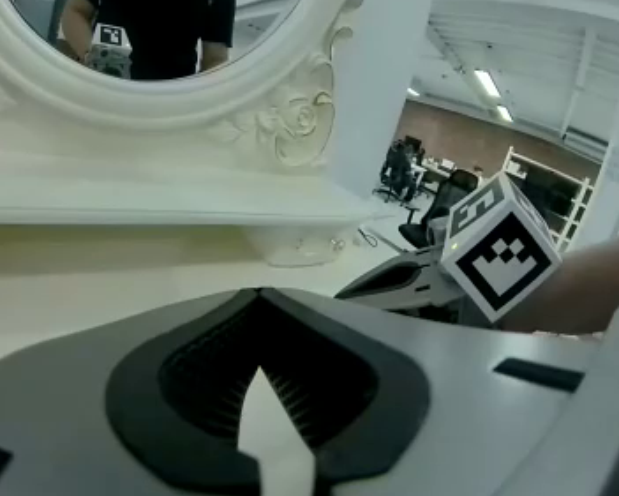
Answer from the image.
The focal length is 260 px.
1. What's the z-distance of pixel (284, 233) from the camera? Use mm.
approximately 344 millimeters
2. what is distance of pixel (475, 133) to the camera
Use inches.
approximately 160.2 inches
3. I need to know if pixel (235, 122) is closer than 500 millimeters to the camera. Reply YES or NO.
YES
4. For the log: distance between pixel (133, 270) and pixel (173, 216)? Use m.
approximately 0.092 meters
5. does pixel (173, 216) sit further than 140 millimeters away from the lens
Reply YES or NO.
YES
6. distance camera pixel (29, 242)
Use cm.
approximately 19.5 centimeters
